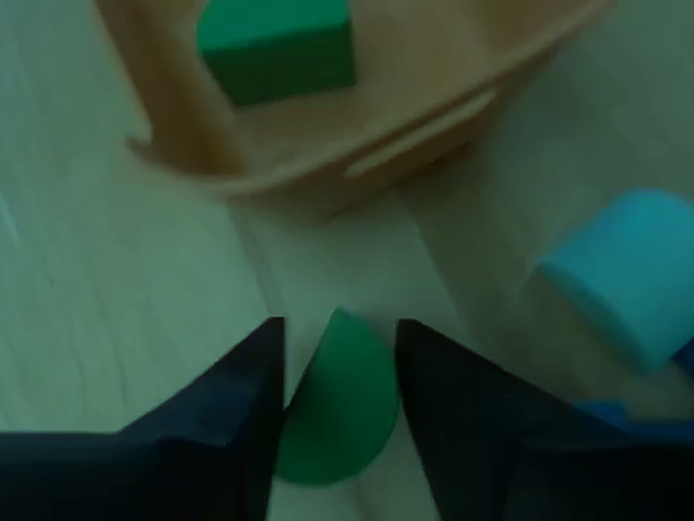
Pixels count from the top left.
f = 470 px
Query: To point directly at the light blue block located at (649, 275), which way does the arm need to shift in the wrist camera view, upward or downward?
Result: Up.
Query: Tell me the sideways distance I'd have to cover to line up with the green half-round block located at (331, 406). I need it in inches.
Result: Left: 0.1 inches.
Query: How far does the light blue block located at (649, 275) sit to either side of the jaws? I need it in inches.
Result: Right: 2.7 inches.
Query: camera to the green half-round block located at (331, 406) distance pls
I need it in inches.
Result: 3.9 inches.
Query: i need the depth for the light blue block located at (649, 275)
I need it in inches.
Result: 4.0 inches.
